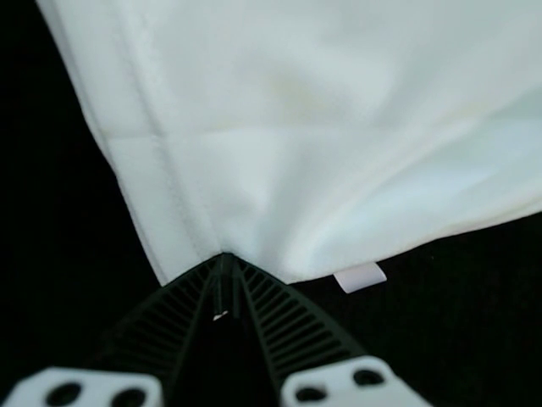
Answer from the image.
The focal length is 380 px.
Range to the point at column 192, row 30, in cm? -> 12.6 centimetres
For this image, determine the depth of the point at column 299, row 180. In cm, please. -> 14.2 centimetres
what is distance between the point at column 177, row 209 and the point at column 275, row 159
In cm, please. -> 4.0 centimetres
In this picture, how far from the camera is the point at column 177, row 209, in cm? -> 14.0 centimetres
What's the distance to the point at column 412, row 114 from the camera position, in cm? -> 14.1 centimetres
How much distance separates the camera from the point at column 84, row 303, in cm? -> 13.7 centimetres
What's the distance from my viewpoint to the point at column 456, row 217, in cm? -> 14.4 centimetres
Quick one: depth of the point at column 275, row 159, in cm? -> 14.0 centimetres
